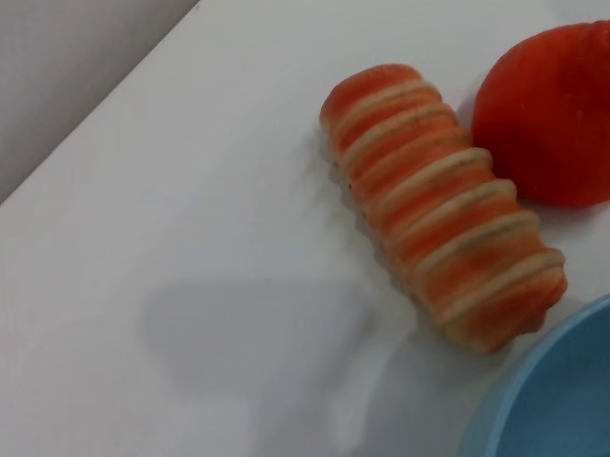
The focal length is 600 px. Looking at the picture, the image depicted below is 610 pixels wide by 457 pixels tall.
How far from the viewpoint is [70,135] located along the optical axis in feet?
1.09

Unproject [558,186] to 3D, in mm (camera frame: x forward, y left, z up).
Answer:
(269, -111, 19)

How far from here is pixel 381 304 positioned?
27.4 cm

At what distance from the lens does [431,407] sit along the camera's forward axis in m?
0.25

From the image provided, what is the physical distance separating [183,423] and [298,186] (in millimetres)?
124

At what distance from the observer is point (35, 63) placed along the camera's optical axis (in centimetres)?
31.9

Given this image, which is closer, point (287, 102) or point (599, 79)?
point (599, 79)

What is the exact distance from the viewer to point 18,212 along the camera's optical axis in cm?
31.2

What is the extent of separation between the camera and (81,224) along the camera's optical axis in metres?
0.30

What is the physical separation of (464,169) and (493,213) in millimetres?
23

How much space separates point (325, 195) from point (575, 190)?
11.3 centimetres

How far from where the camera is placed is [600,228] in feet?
0.93

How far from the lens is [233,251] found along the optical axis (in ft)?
0.96

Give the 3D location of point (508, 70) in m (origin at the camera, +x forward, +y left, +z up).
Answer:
(0.276, -0.091, 0.071)

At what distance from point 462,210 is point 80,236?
0.18 m

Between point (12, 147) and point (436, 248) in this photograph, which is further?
point (12, 147)

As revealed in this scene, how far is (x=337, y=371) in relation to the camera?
0.863 feet

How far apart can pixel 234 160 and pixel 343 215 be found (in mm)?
65

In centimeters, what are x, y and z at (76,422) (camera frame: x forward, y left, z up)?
(26.3, 9.9, -8.4)

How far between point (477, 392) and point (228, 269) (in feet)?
0.41
